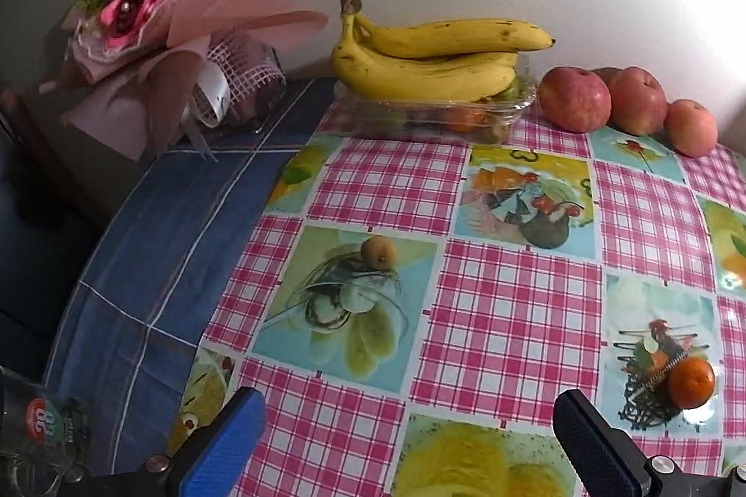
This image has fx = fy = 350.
**With pixel rows counted downward from the top edge, which has the smaller row number, the pink bouquet or the orange at pixel 689,380?
[A] the orange
[B] the pink bouquet**
B

**Which side of centre would the pink bouquet appear on in a copy of this photo wrongly mirrored left-to-right twice, left or right?
[A] right
[B] left**
B

**To wedge a folded napkin into the gap between the pink bouquet and the orange at pixel 689,380, which side of the pink bouquet should it go against, from the camera's view: right or left?
[A] right
[B] left**
A

**If the small brown fruit at pixel 380,251 were mistakenly moved to exactly where the orange at pixel 689,380 is, would it shift to the right or left?
[A] right
[B] left**
A

